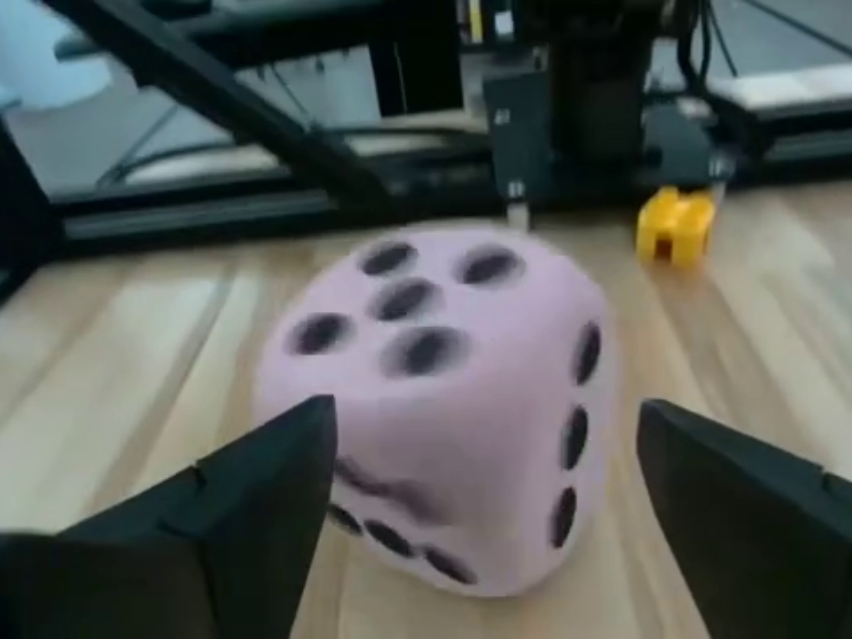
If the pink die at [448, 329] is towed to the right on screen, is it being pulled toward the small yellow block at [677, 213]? Yes.
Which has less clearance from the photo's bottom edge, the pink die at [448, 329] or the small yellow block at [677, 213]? The pink die.
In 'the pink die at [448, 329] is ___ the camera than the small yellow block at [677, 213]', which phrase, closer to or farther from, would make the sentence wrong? Farther from.
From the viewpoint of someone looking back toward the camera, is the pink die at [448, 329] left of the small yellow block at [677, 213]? No.
